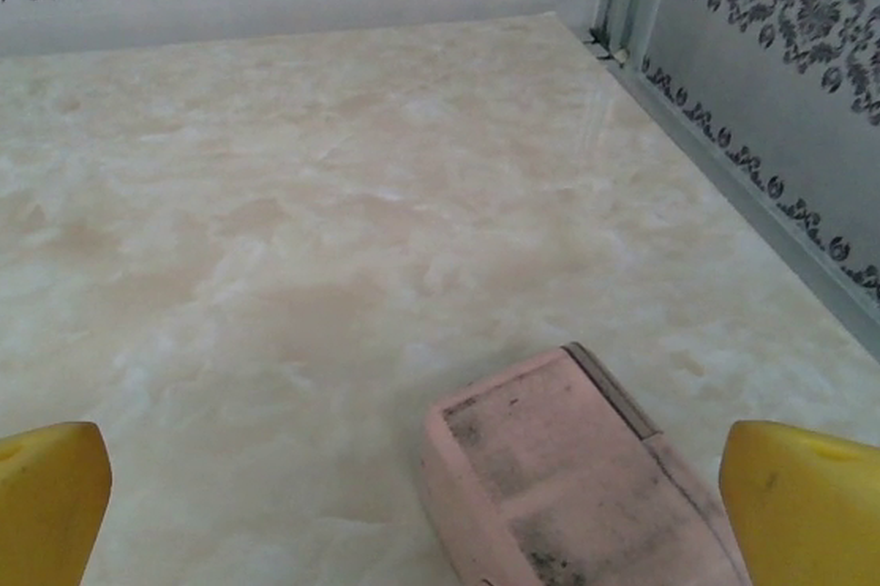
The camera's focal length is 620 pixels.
the grubby pink block at 586,482 offset from gripper (L/R):
4.4 cm to the right
the grubby pink block at 586,482 ahead of fingertips along the tool axis:
4.4 cm
Image up/down needed from the gripper's centerline for the grubby pink block at 586,482:
down
